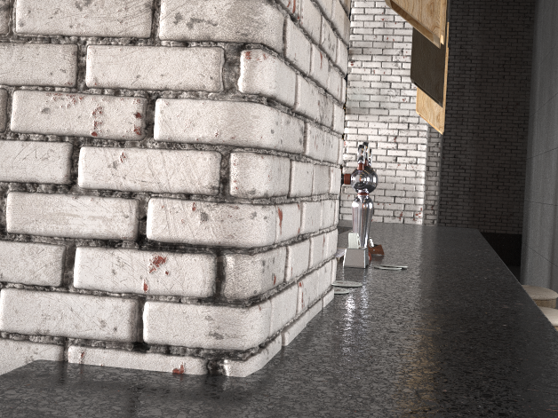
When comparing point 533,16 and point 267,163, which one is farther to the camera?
point 533,16

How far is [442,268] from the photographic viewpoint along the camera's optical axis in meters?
2.61

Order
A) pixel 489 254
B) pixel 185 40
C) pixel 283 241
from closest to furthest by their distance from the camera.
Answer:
pixel 185 40 < pixel 283 241 < pixel 489 254

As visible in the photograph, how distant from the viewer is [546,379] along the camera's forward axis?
1.11 m

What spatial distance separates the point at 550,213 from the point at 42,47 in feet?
27.2

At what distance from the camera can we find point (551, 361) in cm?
123

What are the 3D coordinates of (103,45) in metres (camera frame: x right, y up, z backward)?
(-0.24, 0.22, -1.08)

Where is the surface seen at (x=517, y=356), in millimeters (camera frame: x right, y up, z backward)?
(387, -239, -1264)

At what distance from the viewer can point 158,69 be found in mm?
1066

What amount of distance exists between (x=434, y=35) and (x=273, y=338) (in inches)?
31.0

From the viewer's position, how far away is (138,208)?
108 centimetres

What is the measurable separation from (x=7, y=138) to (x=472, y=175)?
14045 millimetres

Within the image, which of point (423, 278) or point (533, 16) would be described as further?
point (533, 16)

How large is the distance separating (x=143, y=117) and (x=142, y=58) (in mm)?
80

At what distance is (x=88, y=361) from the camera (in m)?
1.09

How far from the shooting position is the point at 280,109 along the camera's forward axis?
1163 mm

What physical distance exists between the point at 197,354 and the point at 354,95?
7168 mm

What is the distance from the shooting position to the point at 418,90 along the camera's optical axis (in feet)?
11.6

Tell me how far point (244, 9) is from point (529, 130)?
36.5 feet

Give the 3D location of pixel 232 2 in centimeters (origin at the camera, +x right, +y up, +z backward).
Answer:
(-6, 28, -104)

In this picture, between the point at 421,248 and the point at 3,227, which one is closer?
the point at 3,227

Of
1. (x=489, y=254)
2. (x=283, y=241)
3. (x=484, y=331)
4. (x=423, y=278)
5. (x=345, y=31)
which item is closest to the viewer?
(x=283, y=241)

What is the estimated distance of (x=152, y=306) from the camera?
1072mm
